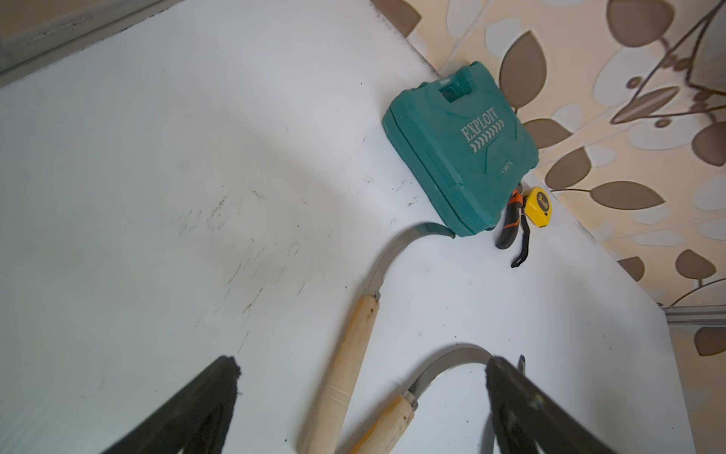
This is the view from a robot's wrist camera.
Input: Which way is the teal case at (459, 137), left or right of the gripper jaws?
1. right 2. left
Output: 1
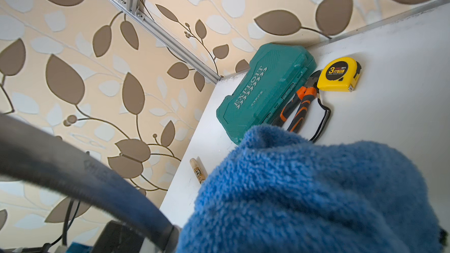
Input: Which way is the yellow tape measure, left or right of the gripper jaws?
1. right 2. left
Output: 1
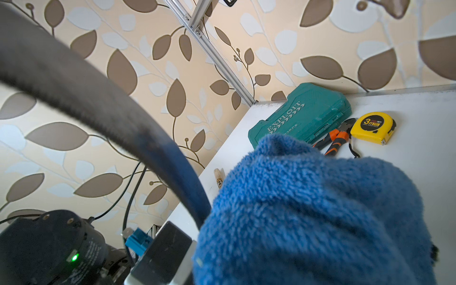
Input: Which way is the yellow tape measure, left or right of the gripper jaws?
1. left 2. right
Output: 2
